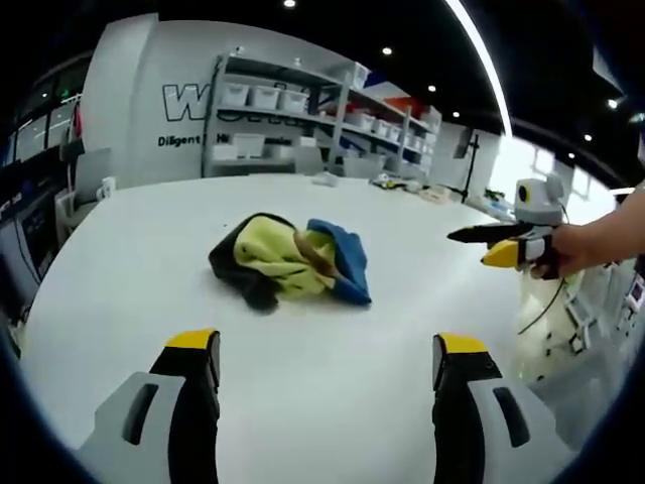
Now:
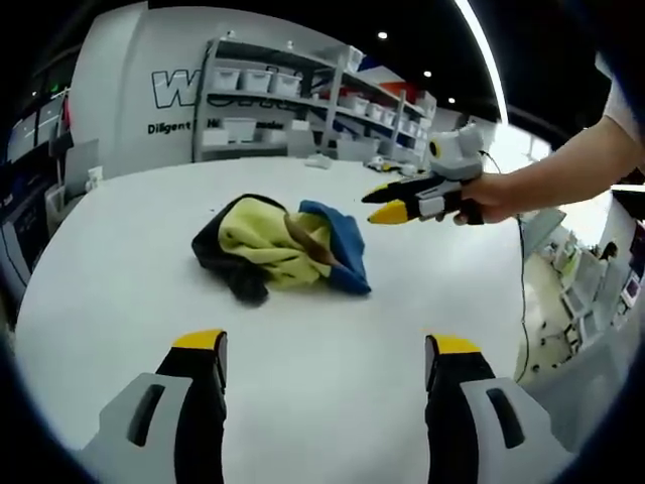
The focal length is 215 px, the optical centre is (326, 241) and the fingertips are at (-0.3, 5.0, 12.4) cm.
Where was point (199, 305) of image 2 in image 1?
[212, 312]
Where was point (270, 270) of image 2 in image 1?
[280, 282]
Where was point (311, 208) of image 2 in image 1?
[318, 227]
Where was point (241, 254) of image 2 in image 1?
[254, 267]
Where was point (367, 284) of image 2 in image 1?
[368, 296]
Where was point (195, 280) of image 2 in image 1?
[209, 290]
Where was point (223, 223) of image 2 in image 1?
[238, 239]
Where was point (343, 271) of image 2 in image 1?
[346, 284]
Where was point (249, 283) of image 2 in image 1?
[261, 294]
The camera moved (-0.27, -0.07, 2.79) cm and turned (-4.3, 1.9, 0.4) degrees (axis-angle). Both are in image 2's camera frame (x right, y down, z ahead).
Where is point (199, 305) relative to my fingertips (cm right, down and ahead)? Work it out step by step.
Match in image 1: (212, 312)
Lens distortion: too large to triangulate
Depth ≈ 20.7 cm
Right of the camera ≈ -14.6 cm
Down from the camera ≈ 7.3 cm
Offset = (right, down, depth) − fingertips = (-14.6, 7.3, 20.7) − (-0.3, 5.0, 12.4) = (-14.3, 2.3, 8.3) cm
Between the fingers? no
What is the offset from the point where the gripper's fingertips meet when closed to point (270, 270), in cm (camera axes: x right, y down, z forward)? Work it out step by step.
Match in image 1: (280, 282)
Lens distortion: small
Corrected for the turn = (280, 282) rotated by (4.3, -1.9, -0.4) degrees = (273, 266)
Disparity in y = 266 − 270 = -4 px, too small to triangulate
Depth ≈ 24.9 cm
Right of the camera ≈ -6.7 cm
Down from the camera ≈ 3.5 cm
Offset = (right, down, depth) − fingertips = (-6.7, 3.5, 24.9) − (-0.3, 5.0, 12.4) = (-6.4, -1.5, 12.5) cm
Between the fingers? no
